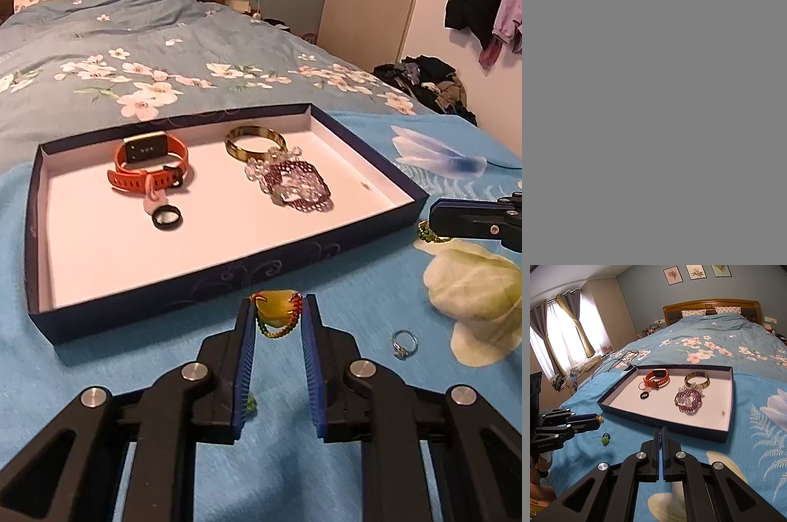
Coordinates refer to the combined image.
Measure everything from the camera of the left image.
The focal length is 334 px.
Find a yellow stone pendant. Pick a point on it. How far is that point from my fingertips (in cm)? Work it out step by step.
Where the fingertips would meet: at (275, 308), depth ≈ 13.1 cm
Yellow stone pendant: at (274, 307), depth ≈ 12.4 cm
Ahead = object depth − fingertip depth = 12.4 − 13.1 = -0.7 cm
Right of the fingertips ≈ 0.0 cm
Down from the fingertips ≈ -0.2 cm
Straight-line distance = √(ahead² + right² + down²) = √((-0.7)² + 0.0² + (-0.2)²) = 0.7 cm
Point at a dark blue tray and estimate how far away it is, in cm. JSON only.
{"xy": [217, 276], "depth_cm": 18.1}
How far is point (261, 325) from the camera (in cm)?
12.4
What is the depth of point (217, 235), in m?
0.23
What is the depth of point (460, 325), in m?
0.20
